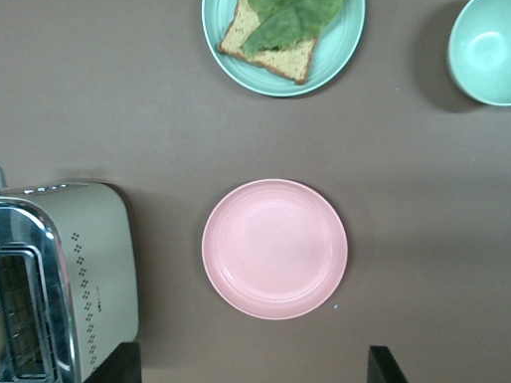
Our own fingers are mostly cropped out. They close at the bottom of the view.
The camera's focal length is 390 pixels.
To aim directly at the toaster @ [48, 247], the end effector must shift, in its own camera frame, up.
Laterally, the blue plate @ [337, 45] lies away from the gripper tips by 8 cm to the right.
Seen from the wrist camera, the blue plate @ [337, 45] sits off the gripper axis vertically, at 25 cm up.
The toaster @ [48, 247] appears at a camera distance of 38 cm.
